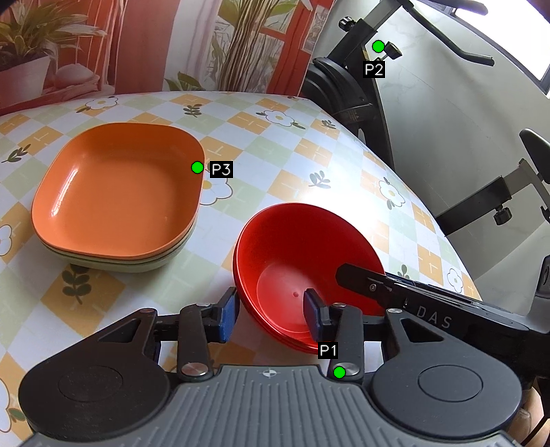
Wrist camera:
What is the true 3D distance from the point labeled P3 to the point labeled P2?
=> Approximately 95.8 cm
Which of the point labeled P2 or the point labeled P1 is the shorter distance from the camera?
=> The point labeled P1
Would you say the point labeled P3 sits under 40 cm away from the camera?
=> Yes
